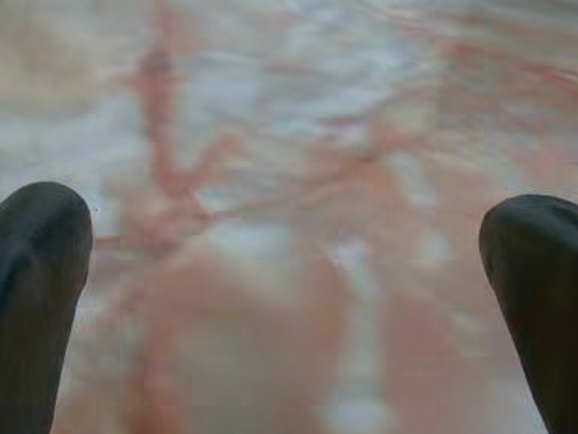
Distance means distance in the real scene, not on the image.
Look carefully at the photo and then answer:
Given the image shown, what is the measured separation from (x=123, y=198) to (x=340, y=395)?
98 millimetres

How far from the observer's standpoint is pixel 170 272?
7.00 inches

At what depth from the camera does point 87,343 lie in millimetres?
153

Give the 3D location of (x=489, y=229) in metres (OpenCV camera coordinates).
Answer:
(0.033, 0.002, 0.105)

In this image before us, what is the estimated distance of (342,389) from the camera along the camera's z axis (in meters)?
0.154

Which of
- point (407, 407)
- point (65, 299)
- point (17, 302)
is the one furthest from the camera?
point (407, 407)

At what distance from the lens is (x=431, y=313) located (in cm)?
17.9

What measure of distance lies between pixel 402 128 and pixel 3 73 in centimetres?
18.1

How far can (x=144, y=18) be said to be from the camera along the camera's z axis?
34.6 cm

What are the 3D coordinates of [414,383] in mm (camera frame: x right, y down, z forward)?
(31, 41, 158)

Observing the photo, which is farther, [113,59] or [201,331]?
[113,59]

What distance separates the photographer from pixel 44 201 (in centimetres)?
9.0

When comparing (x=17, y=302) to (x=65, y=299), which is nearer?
(x=17, y=302)

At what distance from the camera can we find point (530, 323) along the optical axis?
92 millimetres

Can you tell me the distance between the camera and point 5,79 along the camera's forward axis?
0.263 m

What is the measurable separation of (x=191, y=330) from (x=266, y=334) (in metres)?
0.020

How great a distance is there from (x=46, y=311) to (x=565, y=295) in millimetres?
67

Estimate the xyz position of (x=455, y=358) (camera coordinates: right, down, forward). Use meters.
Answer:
(0.043, 0.037, 0.167)

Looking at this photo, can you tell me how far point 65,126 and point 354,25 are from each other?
208mm

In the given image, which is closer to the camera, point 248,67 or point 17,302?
point 17,302

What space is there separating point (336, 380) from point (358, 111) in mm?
153

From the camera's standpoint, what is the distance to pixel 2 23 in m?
0.316

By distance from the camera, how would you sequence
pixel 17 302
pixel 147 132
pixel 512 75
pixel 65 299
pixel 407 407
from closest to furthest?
1. pixel 17 302
2. pixel 65 299
3. pixel 407 407
4. pixel 147 132
5. pixel 512 75
